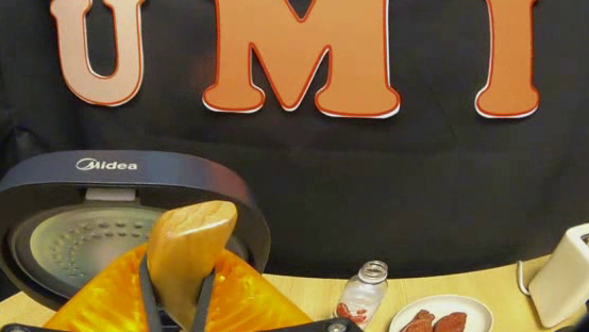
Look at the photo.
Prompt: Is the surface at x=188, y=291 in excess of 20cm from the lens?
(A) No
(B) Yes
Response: (A)

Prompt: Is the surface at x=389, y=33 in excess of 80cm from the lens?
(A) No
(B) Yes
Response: (A)

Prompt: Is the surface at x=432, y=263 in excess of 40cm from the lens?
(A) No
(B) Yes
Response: (B)

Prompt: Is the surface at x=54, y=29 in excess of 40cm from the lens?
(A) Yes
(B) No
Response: (A)

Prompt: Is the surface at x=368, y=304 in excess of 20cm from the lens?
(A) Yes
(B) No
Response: (A)

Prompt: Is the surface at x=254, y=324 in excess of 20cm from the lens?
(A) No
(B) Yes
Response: (A)

